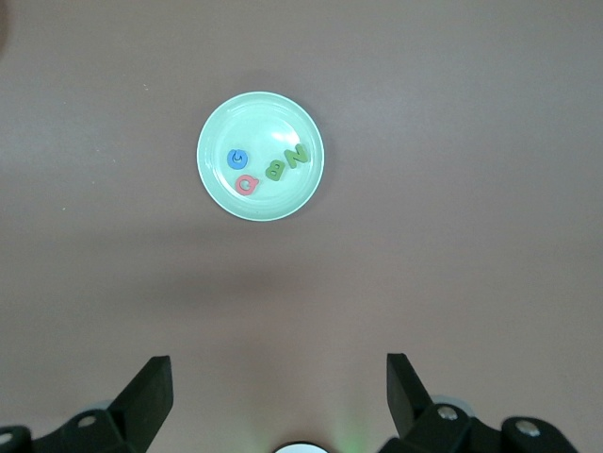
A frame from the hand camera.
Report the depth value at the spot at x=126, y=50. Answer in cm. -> 56.5 cm
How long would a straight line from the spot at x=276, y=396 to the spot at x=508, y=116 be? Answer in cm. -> 62.1 cm
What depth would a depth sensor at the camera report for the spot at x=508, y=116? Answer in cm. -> 57.6 cm
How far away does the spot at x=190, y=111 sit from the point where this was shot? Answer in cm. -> 58.1 cm
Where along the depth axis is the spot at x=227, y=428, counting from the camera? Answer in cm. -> 67.9 cm
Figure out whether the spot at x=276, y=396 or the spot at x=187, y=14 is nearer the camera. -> the spot at x=187, y=14
